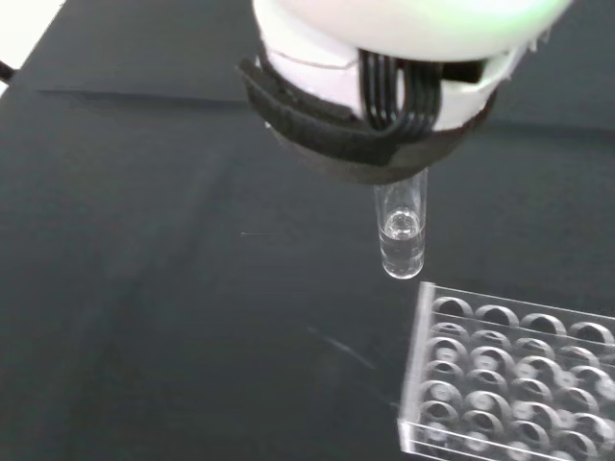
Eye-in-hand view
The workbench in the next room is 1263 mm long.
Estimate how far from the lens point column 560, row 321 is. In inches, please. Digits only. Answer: 14.8
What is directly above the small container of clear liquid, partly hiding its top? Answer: The white and black gripper
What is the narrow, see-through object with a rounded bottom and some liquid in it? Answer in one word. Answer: Tube
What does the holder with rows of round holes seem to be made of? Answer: Clear plastic
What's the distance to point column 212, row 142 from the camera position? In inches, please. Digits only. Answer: 20.7
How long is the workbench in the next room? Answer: 1263 mm
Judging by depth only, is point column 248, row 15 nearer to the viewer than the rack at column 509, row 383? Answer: no
